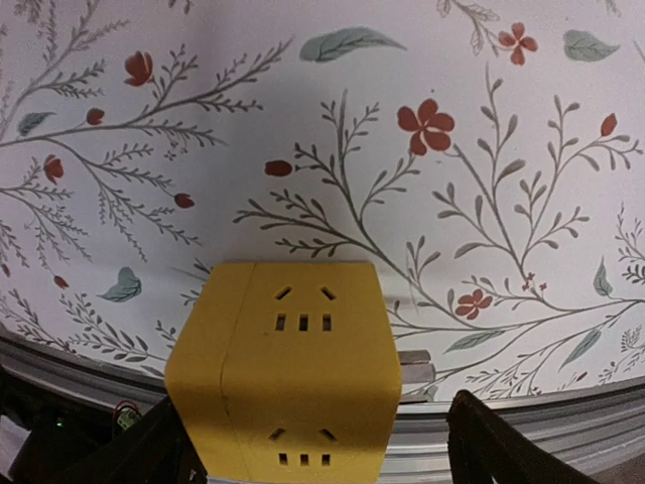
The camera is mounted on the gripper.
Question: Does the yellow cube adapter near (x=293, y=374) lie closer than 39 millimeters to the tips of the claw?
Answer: Yes.

